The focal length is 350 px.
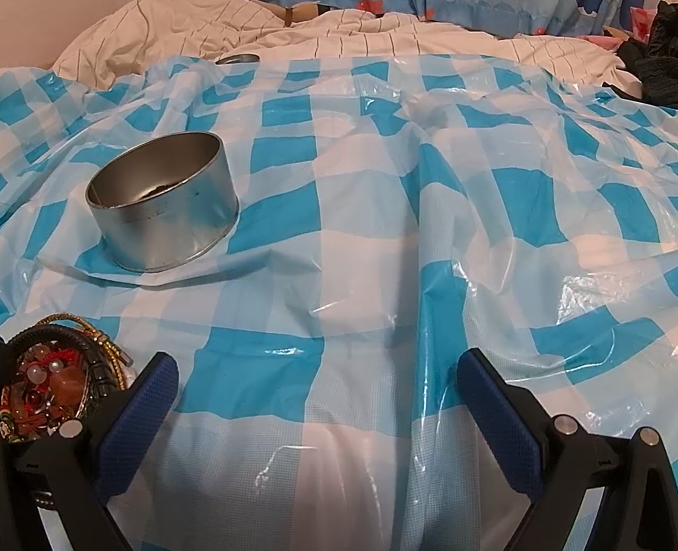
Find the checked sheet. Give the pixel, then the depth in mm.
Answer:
[372,276], 167 mm

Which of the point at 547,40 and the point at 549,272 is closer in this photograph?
the point at 549,272

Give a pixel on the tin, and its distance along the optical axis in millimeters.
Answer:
(165,215), 169 millimeters

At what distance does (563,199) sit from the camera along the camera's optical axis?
201mm

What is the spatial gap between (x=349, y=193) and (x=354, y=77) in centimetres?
26.8

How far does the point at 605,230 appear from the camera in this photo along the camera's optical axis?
186 mm

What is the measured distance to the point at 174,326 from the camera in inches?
6.24

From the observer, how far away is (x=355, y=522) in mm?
88

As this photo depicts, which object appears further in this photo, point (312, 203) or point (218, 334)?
point (312, 203)

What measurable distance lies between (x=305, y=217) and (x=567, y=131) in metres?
0.257

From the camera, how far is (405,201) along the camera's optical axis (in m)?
0.200

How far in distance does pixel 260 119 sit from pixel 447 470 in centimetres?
36.5

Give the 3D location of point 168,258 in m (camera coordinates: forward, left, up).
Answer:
(0.187, 0.101, 0.009)

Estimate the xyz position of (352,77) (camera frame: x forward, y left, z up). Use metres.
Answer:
(0.382, -0.020, 0.248)

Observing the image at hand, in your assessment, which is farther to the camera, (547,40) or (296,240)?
(547,40)

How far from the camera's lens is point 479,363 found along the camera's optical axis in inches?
3.83

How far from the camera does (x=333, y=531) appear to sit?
8.6 centimetres

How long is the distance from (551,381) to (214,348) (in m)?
0.148

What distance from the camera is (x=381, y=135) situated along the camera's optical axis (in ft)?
0.824
